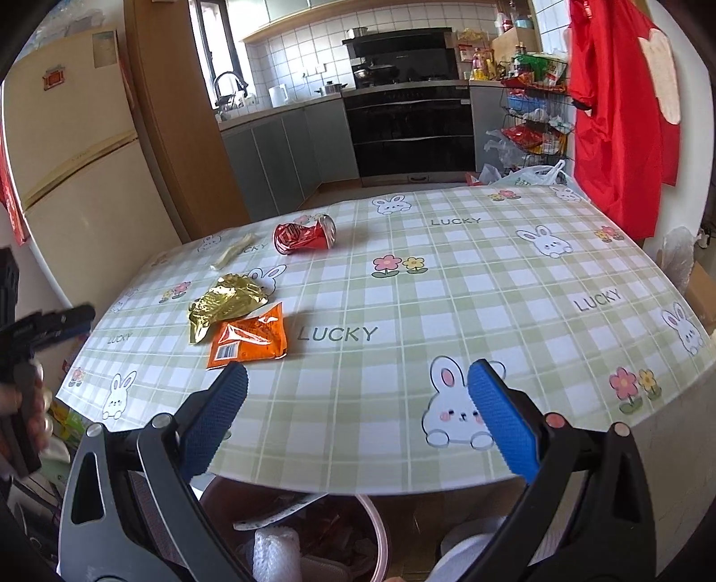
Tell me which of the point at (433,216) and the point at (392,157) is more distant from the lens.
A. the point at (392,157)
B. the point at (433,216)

A.

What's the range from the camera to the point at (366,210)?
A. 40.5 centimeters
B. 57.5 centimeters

B.

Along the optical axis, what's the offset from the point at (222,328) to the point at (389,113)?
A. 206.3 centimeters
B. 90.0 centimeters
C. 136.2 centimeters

C.

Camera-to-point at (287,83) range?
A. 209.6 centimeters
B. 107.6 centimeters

A.

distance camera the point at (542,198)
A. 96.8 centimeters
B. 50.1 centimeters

B.

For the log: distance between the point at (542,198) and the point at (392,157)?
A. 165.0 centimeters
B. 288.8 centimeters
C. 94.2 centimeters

A.

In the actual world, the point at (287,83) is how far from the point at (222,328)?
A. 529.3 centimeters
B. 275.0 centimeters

B.

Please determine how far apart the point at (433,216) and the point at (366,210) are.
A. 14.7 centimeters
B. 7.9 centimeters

A.

